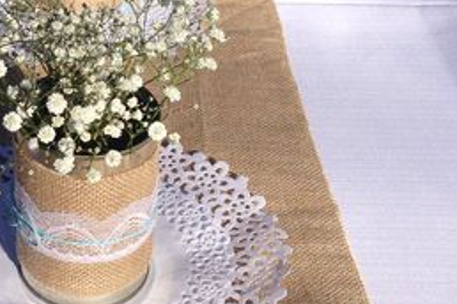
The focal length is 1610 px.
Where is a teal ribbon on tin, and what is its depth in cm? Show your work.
Position in the image: (71, 243)
Edge pixels: (13, 225), (142, 237)
Apparent span = sqrt((142 - 13)**2 + (237 - 225)**2) = 130 px
Real span ~ 7.8 cm
Distance from the camera = focal length * real span / apparent span = 1610 * 7.8 / 130 = 96.6 cm
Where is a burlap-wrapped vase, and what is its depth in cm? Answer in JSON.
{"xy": [85, 227], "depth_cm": 93.7}
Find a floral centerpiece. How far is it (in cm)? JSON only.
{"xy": [59, 108], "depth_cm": 88.6}
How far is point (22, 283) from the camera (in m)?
1.010
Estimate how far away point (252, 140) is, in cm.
114.9
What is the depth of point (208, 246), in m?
1.035
